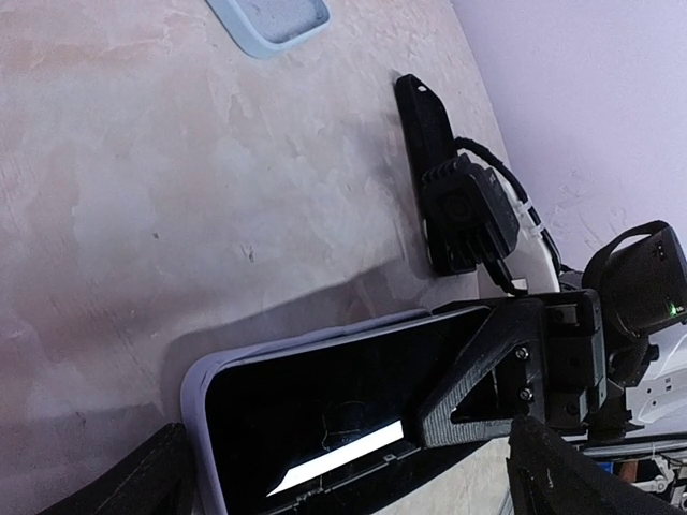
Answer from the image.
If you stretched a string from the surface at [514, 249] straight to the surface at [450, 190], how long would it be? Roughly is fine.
roughly 44 millimeters
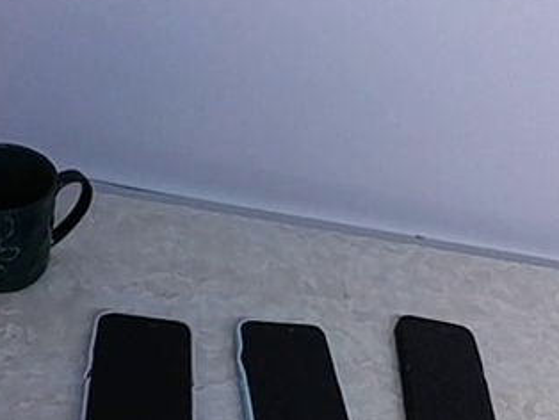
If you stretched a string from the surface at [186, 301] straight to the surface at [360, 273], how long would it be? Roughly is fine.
roughly 181 millimeters
